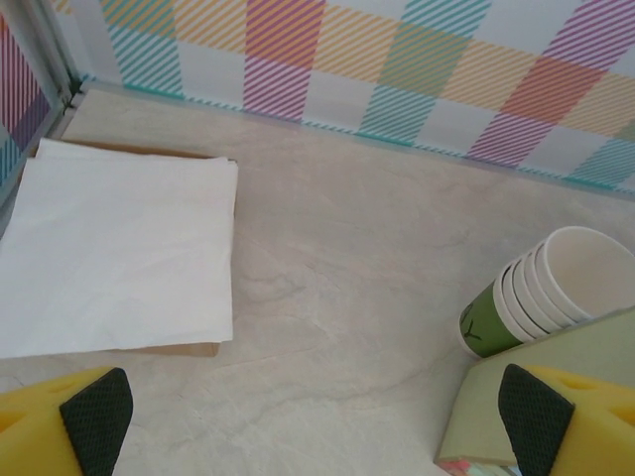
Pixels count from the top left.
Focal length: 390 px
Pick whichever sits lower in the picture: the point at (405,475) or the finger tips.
the point at (405,475)
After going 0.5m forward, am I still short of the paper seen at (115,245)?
no
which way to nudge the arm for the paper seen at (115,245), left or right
left
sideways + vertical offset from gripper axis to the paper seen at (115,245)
0.183m to the left, 0.091m down
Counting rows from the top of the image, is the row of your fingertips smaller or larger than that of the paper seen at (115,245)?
larger
